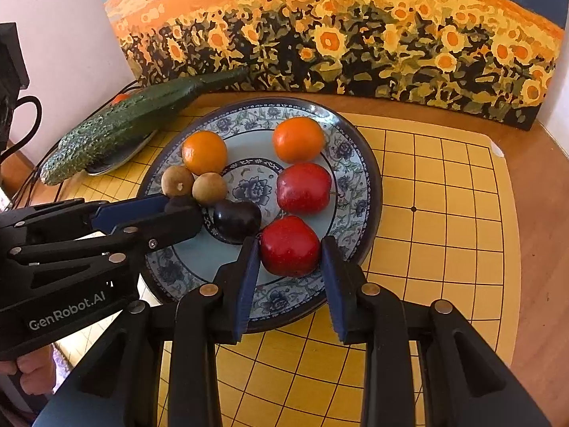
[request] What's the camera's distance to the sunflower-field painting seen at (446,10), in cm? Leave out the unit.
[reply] 12.3
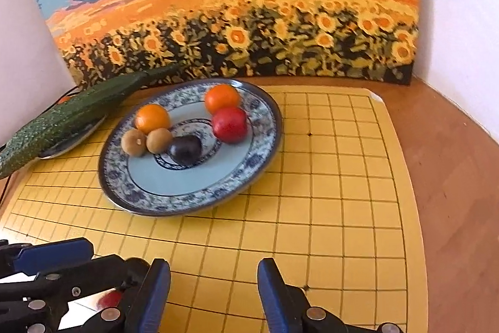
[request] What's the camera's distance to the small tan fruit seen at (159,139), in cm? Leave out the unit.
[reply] 22.4
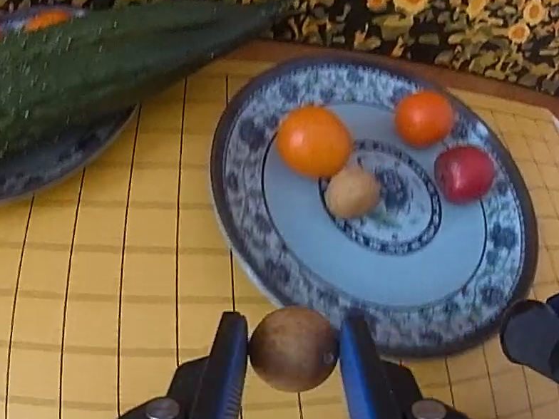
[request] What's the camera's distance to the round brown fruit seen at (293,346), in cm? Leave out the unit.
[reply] 11.4
